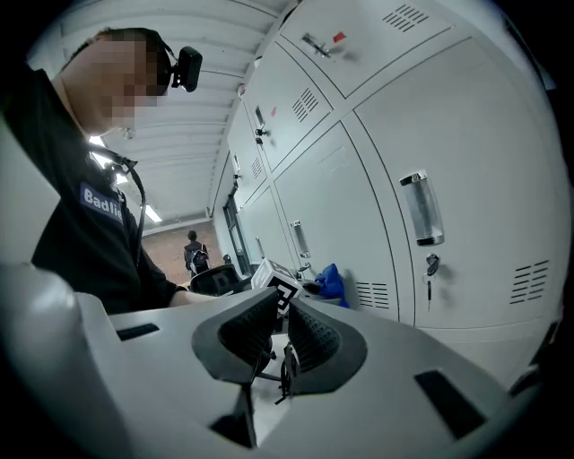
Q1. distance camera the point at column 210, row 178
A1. approximately 280.9 centimeters

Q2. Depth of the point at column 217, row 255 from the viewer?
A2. approximately 415.0 centimeters

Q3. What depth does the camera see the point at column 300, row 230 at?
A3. approximately 37.5 centimeters

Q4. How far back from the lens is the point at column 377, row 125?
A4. approximately 16.4 centimeters

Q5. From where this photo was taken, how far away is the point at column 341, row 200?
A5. approximately 25.8 centimeters

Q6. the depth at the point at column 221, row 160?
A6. approximately 219.0 centimeters

